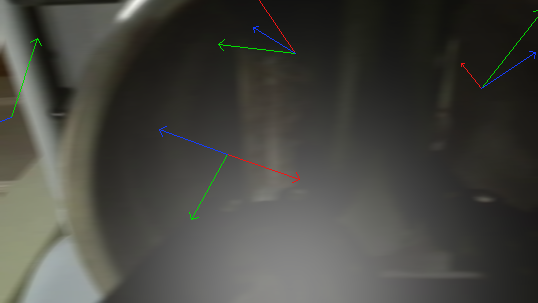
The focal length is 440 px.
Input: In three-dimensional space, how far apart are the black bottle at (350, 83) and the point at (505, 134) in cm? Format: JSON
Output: {"answer_cm": 7.3}
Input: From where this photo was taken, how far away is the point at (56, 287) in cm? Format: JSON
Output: {"answer_cm": 26.6}
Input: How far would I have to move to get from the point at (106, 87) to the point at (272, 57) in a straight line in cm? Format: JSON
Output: {"answer_cm": 5.2}
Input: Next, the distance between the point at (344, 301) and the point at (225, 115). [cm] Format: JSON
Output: {"answer_cm": 9.3}
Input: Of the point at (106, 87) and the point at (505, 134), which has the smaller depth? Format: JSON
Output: {"answer": "point at (106, 87)"}
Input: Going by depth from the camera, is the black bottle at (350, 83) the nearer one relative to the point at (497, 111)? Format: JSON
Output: {"answer": true}
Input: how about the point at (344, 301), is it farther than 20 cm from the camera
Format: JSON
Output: {"answer": false}
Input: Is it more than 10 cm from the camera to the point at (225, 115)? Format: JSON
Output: {"answer": true}
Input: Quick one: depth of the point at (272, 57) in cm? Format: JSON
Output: {"answer_cm": 13.9}
